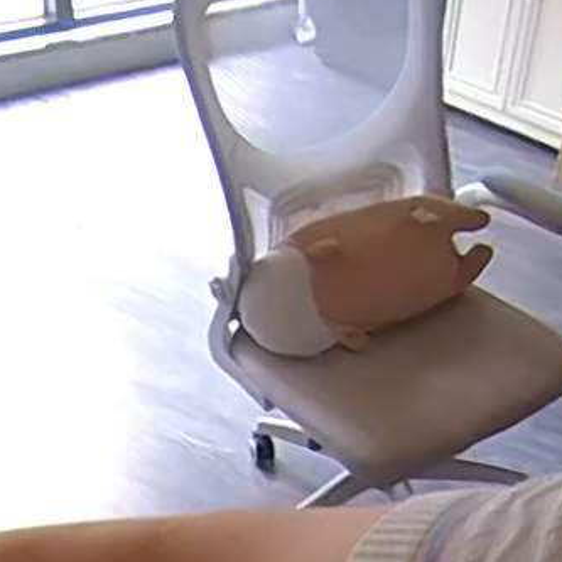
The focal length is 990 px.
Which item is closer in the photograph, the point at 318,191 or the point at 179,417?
the point at 318,191

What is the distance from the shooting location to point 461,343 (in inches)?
61.19

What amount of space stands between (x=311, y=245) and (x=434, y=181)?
34.2 centimetres

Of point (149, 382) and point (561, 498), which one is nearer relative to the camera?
point (561, 498)

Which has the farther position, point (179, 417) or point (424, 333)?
point (179, 417)

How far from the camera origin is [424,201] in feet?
5.237

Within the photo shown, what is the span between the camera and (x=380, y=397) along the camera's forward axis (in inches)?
56.63

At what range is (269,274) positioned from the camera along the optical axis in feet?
4.817

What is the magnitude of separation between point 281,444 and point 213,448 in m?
0.133

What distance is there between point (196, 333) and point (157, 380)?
0.738 ft

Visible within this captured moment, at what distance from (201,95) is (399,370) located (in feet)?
1.625

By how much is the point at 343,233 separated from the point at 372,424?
299 millimetres

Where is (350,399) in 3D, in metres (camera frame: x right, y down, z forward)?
(0.101, 0.172, 1.425)

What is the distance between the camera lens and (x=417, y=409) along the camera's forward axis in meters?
1.441

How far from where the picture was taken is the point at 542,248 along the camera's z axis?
2474 millimetres

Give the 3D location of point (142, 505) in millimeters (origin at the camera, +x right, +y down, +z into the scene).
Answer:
(-240, 389, 1685)

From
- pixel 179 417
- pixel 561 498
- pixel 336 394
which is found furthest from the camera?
pixel 179 417

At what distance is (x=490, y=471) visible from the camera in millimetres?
1644

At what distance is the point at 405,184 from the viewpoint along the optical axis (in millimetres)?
1707

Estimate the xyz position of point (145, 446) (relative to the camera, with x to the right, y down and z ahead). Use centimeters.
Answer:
(-24.3, 29.7, 175.6)

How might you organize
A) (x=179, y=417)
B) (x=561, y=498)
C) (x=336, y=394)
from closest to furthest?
(x=561, y=498) → (x=336, y=394) → (x=179, y=417)

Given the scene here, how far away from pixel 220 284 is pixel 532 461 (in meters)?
0.785

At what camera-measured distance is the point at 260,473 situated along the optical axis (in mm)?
1746
